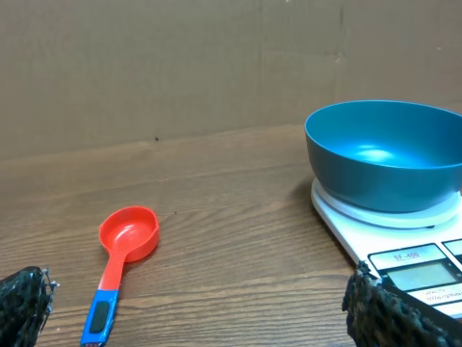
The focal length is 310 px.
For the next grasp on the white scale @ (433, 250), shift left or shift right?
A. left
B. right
B

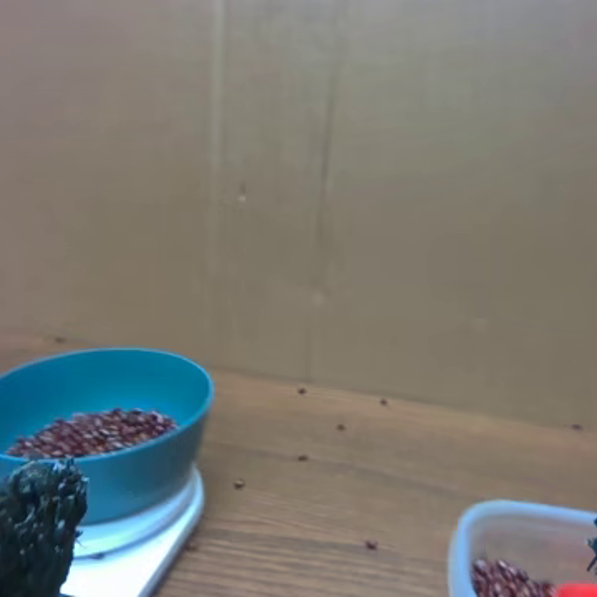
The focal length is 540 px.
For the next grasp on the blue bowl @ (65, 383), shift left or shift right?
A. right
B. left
B

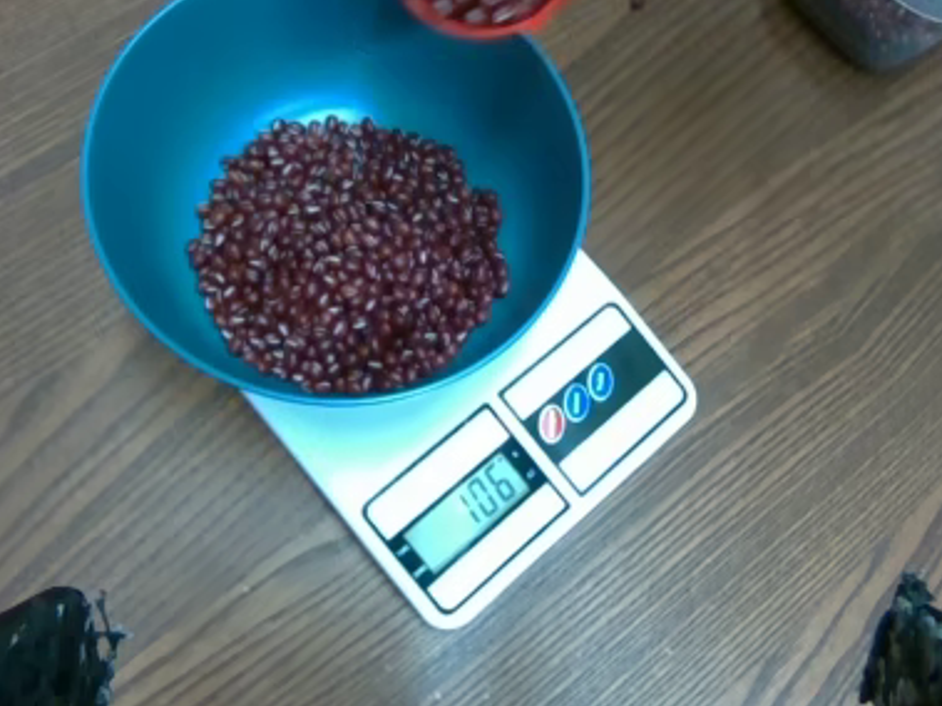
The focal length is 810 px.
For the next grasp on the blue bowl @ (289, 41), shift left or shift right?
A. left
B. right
A

